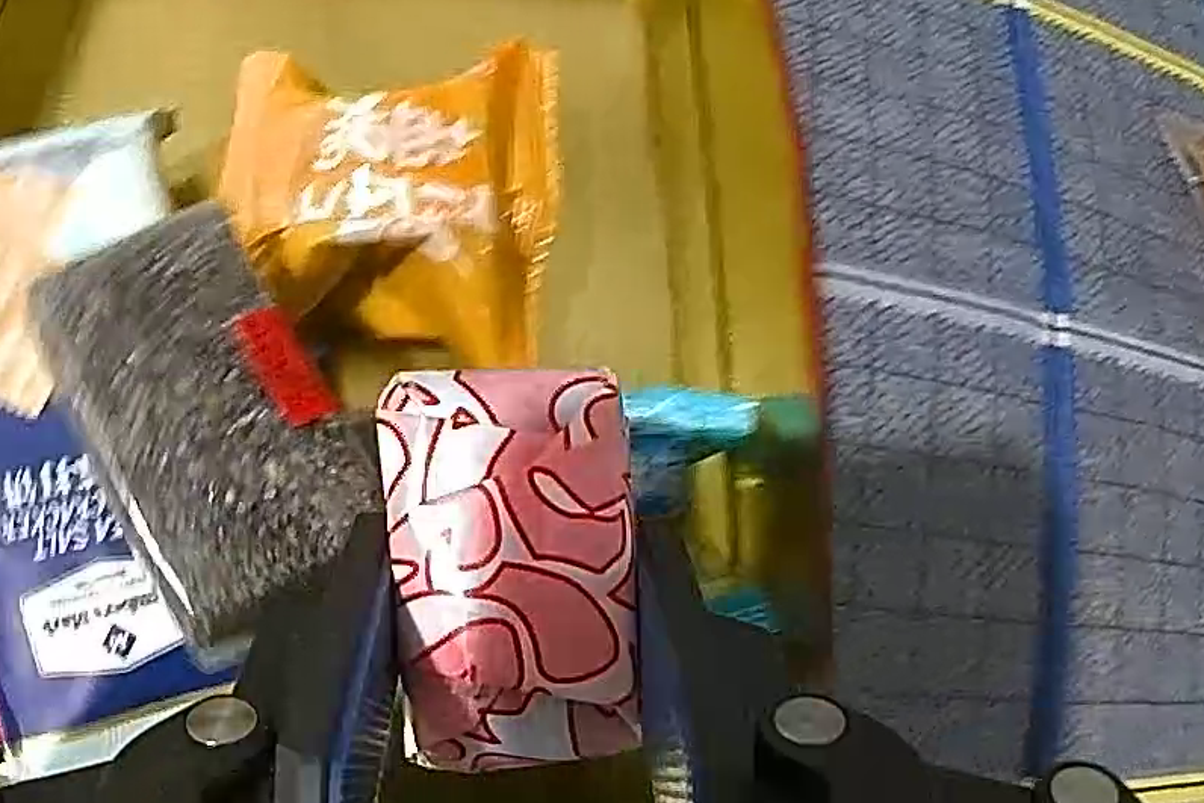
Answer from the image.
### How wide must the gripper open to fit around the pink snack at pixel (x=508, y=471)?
0.029 m.

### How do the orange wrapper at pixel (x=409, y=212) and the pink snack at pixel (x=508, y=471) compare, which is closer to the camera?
The pink snack.

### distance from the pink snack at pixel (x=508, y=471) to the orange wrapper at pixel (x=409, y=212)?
0.057 m.

